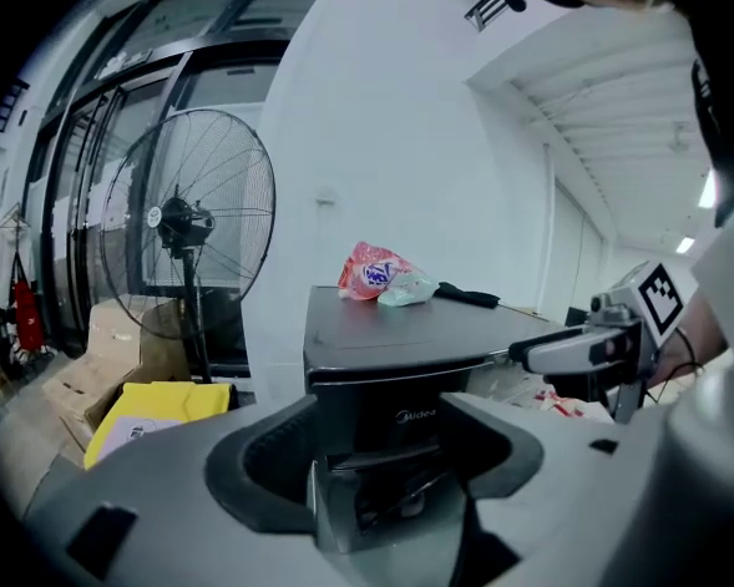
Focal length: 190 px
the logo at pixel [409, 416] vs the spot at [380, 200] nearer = logo at pixel [409, 416]
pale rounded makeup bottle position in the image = No pale rounded makeup bottle in view.
